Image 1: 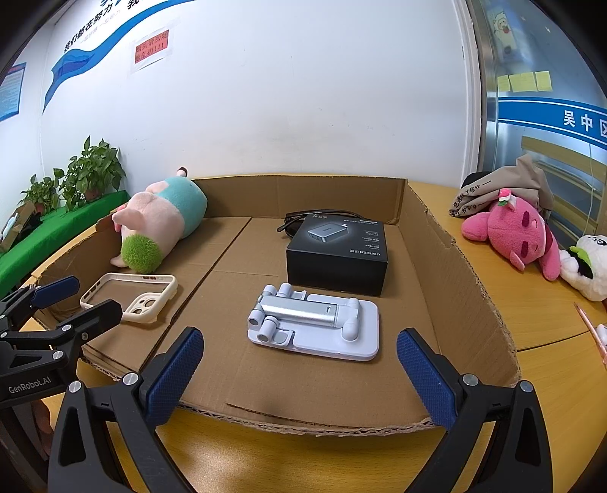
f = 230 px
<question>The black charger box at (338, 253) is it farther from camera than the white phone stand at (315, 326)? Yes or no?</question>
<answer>yes</answer>
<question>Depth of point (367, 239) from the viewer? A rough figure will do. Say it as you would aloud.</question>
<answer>twenty-five centimetres</answer>
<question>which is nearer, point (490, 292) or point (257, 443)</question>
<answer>point (257, 443)</answer>
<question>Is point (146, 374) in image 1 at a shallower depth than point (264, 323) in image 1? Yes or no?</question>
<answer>yes</answer>
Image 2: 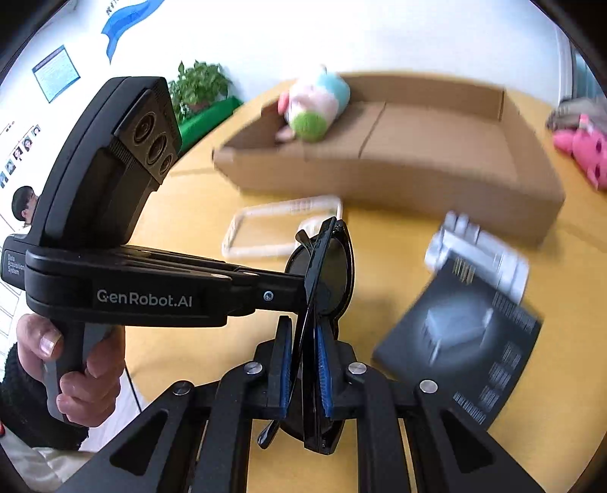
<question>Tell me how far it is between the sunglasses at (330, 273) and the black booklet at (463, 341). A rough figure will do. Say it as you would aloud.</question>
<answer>eleven centimetres</answer>
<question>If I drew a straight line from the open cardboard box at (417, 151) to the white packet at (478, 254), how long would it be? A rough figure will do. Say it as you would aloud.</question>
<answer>twenty-one centimetres</answer>
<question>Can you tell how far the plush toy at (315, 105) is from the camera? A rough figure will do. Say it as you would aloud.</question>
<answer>thirty-four centimetres</answer>
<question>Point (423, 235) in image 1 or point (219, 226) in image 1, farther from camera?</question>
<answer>point (219, 226) in image 1</answer>
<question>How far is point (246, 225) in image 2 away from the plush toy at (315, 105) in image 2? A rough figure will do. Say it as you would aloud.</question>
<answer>twenty-four centimetres</answer>
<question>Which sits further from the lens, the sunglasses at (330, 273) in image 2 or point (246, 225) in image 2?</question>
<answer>point (246, 225) in image 2</answer>
